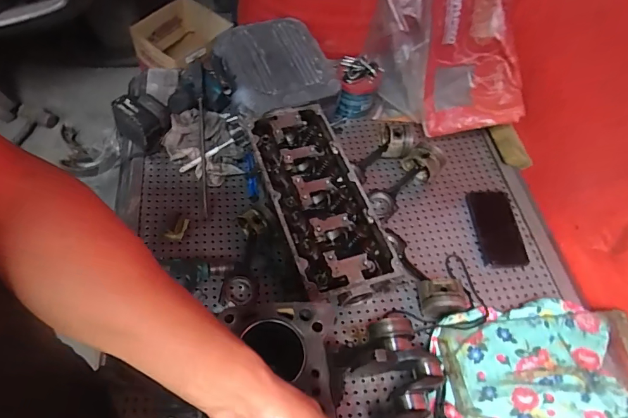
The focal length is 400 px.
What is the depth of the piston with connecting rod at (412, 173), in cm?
83.1
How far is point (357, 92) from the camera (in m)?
0.894
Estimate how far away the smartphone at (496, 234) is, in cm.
78.9
